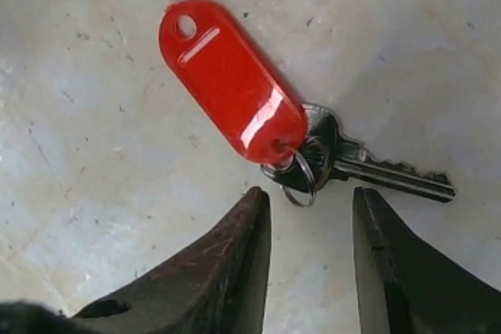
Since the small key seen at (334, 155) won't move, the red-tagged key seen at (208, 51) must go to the right in the image to meet it.
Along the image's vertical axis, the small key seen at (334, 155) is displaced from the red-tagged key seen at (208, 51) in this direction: down.
